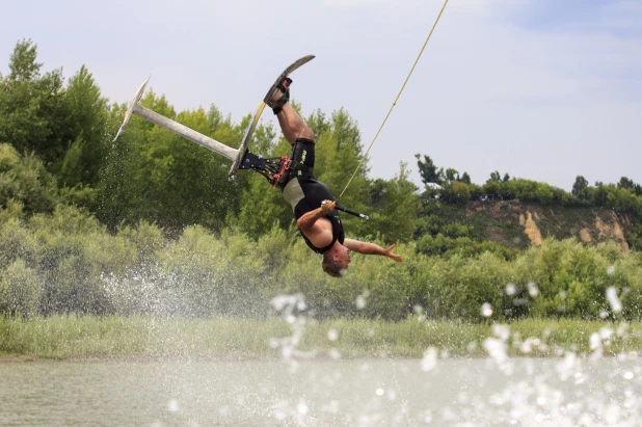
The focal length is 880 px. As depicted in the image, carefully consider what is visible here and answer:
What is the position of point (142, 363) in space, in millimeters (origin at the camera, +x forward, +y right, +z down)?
(22031, -4436, 3725)

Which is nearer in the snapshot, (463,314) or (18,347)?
(18,347)

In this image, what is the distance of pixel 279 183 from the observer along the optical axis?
9852 mm

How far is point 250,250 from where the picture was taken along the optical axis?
3167 cm

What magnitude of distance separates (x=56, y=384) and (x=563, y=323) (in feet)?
52.8

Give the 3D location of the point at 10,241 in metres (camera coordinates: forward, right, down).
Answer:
(26.97, -9.45, 0.85)

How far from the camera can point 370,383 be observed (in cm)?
1959

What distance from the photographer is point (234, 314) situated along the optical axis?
2717cm

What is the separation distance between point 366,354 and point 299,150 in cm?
1571

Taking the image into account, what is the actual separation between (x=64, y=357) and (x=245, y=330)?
5.32 metres

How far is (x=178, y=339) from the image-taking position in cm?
2444

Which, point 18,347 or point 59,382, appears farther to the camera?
point 18,347

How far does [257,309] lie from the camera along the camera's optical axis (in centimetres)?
2800

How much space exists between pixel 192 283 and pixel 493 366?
32.3ft

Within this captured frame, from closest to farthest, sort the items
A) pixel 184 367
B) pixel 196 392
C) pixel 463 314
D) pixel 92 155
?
pixel 196 392 → pixel 184 367 → pixel 463 314 → pixel 92 155

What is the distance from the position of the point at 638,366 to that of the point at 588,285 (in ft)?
19.0

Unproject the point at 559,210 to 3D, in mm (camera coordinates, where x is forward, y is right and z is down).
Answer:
(67375, 18154, -237)

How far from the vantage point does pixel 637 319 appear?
98.1 ft

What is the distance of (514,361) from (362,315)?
16.5 feet

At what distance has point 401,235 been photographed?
134 feet

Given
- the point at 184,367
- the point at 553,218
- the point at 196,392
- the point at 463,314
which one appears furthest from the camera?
the point at 553,218

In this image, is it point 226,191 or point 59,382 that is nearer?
point 59,382

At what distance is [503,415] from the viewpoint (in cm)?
1634
